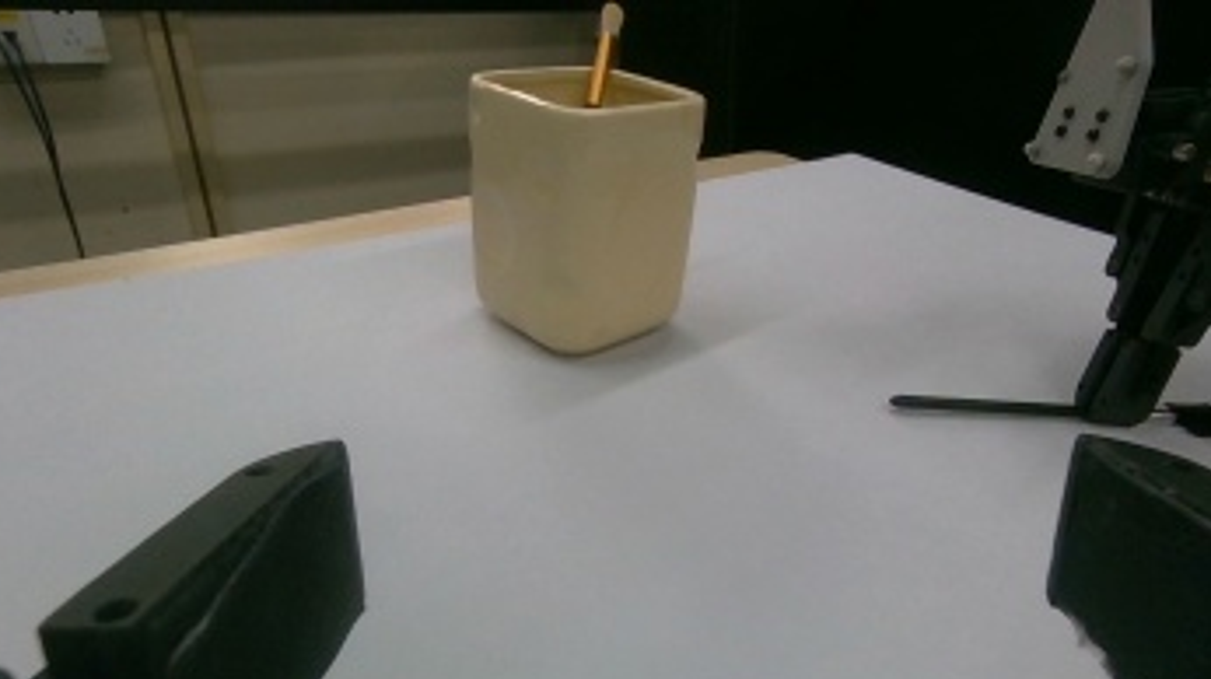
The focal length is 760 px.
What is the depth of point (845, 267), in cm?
46.8
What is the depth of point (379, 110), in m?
1.485
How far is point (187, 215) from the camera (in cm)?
134.5
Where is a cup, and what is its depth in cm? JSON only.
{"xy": [582, 169], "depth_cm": 29.4}
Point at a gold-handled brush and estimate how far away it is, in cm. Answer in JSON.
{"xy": [610, 36], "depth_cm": 35.6}
